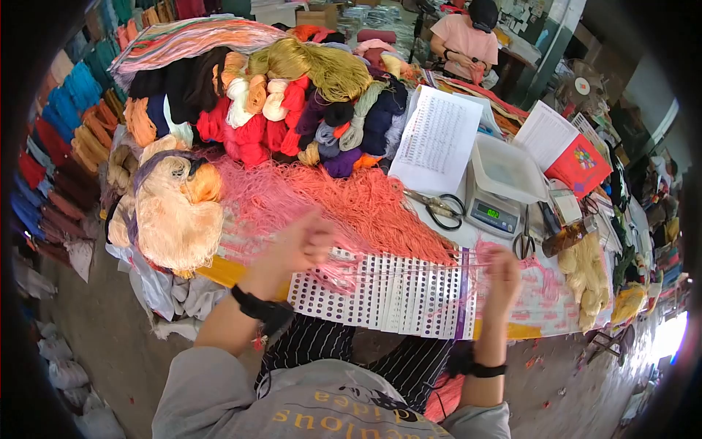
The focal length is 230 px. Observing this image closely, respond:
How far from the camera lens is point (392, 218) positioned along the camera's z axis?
1.857 feet

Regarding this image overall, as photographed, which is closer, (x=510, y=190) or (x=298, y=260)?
(x=298, y=260)

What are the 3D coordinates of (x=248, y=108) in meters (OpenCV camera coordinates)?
(-0.245, -0.267, 0.435)

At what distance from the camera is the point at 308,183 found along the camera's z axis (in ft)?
1.843

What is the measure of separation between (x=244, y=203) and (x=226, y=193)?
3.10 inches

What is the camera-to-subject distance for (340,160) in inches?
21.40

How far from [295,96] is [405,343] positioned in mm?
729

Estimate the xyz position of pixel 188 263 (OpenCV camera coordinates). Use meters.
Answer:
(-0.428, 0.105, 0.459)

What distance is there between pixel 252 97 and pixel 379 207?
418 millimetres

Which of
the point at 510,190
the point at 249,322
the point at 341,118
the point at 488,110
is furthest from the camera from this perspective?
the point at 488,110

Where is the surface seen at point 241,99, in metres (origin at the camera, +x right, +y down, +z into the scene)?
(-0.268, -0.292, 0.428)

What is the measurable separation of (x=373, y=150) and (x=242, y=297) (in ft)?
1.422

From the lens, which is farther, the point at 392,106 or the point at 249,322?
the point at 392,106

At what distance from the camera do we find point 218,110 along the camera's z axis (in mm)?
467

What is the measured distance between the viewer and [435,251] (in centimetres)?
53.3

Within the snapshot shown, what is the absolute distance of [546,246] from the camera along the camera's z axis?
0.586 metres

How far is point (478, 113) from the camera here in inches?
18.93

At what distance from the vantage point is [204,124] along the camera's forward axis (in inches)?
18.24

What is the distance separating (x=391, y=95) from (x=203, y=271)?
651mm

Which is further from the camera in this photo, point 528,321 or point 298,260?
point 528,321

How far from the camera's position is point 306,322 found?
0.550 m

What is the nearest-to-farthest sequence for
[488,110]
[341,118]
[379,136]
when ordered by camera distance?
[341,118] < [379,136] < [488,110]

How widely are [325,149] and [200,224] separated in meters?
0.395
